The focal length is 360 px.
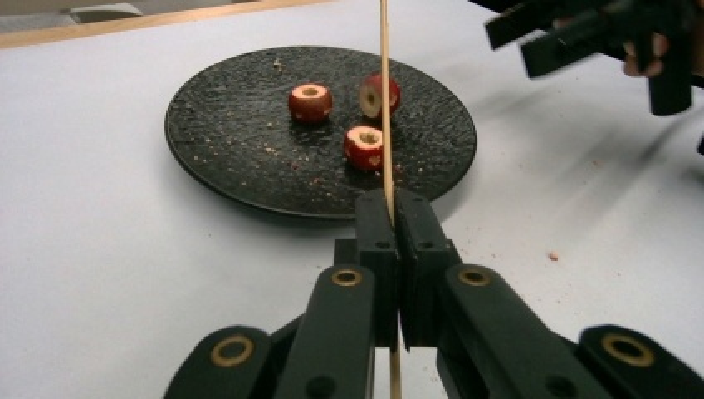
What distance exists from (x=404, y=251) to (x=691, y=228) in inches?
10.06

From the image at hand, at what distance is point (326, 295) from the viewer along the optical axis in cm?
6.7

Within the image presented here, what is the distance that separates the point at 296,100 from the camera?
24.8cm

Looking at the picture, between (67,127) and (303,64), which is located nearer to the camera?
(67,127)

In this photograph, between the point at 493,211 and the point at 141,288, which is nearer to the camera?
the point at 141,288

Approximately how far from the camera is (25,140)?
230mm

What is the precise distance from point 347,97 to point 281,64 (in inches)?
2.58

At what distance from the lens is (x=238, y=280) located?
17.4 centimetres

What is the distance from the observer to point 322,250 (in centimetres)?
19.2

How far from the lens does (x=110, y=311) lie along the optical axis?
0.157m

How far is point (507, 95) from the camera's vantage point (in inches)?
13.45

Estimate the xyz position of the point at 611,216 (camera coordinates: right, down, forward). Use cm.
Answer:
(17.0, 1.2, 23.2)

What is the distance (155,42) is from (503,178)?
342 mm

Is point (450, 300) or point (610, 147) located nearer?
point (450, 300)

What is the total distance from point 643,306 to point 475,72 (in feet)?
0.876

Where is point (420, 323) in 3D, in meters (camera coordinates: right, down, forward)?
(0.016, 0.027, 0.079)

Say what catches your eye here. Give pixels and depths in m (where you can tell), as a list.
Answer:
- round black plate (224, 148): 0.221 m
- skewer (384, 100)

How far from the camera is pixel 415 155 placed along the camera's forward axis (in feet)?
0.785
